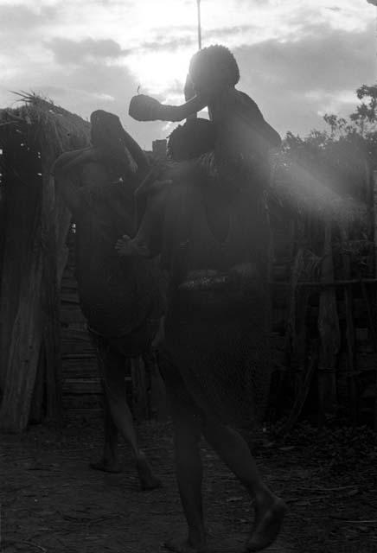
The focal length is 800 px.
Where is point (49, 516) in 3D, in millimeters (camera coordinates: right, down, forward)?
(-734, 1269, 4246)

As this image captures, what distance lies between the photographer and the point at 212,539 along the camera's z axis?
150 inches

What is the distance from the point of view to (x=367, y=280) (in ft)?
22.6

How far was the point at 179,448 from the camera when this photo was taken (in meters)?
3.45

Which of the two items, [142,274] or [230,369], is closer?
[230,369]

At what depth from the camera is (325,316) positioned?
23.4 ft

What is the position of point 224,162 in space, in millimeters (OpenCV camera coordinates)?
(143, -458, 3207)

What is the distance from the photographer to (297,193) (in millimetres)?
8367

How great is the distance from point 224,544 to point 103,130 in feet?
8.82

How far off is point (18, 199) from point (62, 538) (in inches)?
188

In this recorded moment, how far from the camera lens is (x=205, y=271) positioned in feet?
10.7

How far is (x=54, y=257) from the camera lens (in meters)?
7.59

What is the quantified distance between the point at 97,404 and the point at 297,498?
3681mm

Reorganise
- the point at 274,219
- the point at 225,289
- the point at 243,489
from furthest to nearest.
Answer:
the point at 274,219 > the point at 243,489 > the point at 225,289

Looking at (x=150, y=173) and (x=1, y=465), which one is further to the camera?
(x=1, y=465)

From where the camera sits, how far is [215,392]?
325 centimetres

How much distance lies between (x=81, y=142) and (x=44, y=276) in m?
1.32

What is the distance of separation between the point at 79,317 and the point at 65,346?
0.33 m

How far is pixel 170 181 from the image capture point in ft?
11.0

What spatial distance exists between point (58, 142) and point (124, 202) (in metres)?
2.48

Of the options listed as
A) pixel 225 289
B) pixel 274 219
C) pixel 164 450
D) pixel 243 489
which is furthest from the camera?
pixel 274 219

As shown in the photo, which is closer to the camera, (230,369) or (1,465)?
(230,369)

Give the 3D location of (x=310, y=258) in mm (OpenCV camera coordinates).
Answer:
(1131, -164, 7422)
